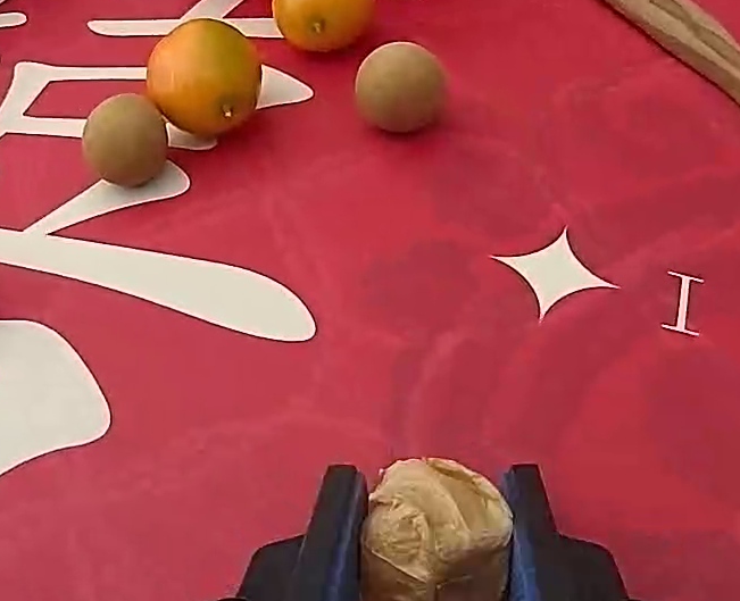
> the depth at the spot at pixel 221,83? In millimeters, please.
Roughly 180 mm from the viewpoint.
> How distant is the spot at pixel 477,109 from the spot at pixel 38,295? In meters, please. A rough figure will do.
Straight line: 0.13 m.
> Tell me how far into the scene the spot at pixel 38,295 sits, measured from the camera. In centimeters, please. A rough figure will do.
Maybe 17 cm.
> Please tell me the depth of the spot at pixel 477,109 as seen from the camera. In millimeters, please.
Estimated at 201 mm.
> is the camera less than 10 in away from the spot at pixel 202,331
Yes.
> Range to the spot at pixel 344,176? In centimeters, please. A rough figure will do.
19 cm, roughly.
